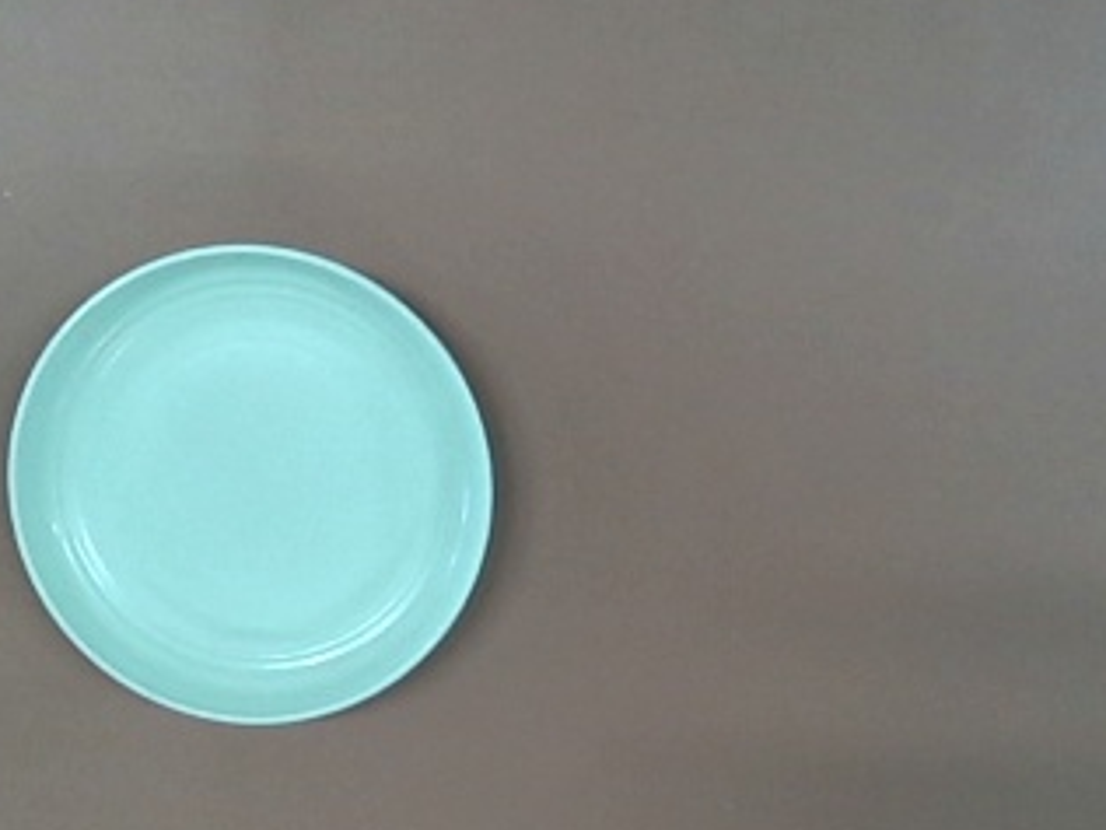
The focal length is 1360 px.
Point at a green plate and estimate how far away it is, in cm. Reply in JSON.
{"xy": [250, 485], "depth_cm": 57.2}
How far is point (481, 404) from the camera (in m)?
0.565
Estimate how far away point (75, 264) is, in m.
0.564
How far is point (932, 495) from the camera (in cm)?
56.3
